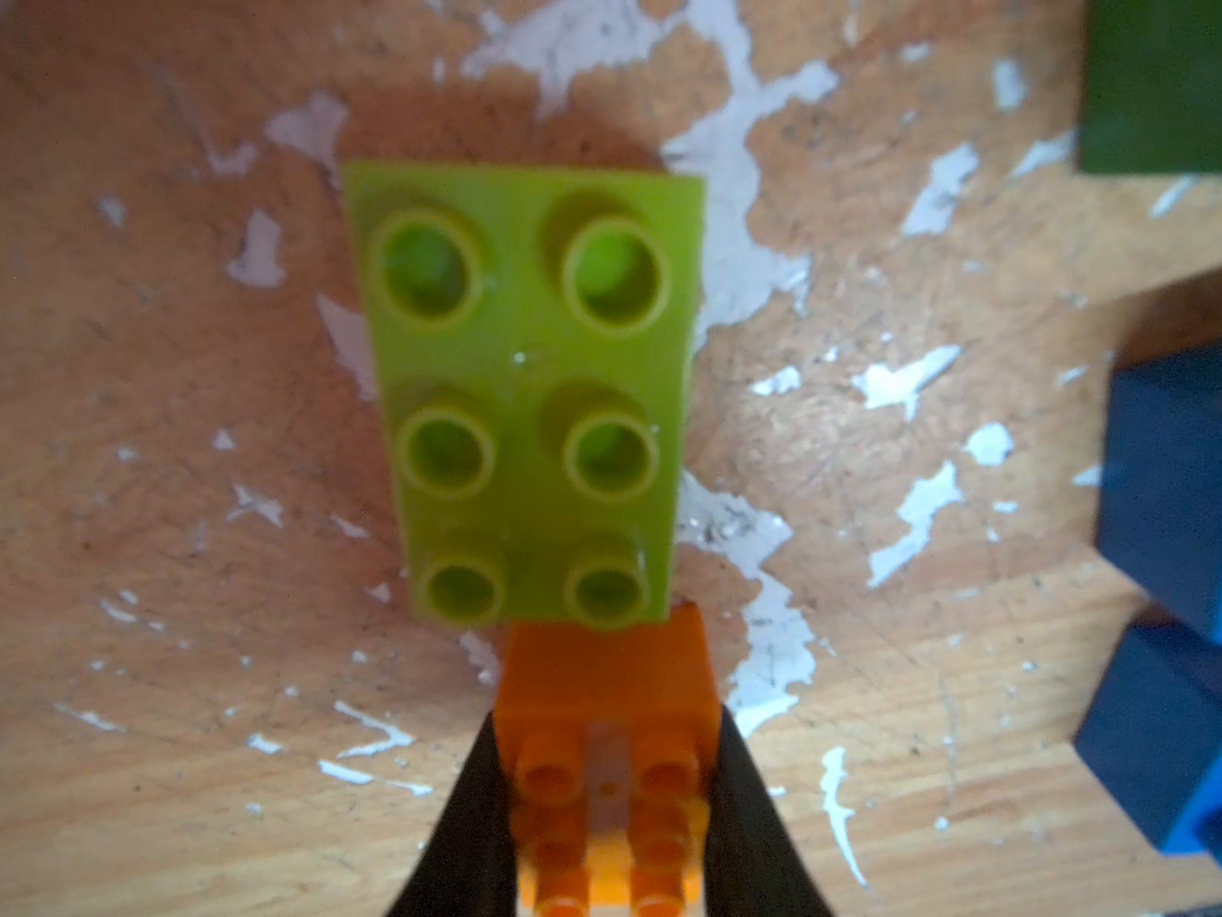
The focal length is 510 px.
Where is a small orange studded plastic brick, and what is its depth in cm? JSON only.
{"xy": [608, 711], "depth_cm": 7.0}
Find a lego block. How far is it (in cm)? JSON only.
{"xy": [1219, 491], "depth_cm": 6.2}
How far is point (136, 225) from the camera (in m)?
0.06
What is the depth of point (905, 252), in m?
0.07
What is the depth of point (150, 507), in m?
0.08
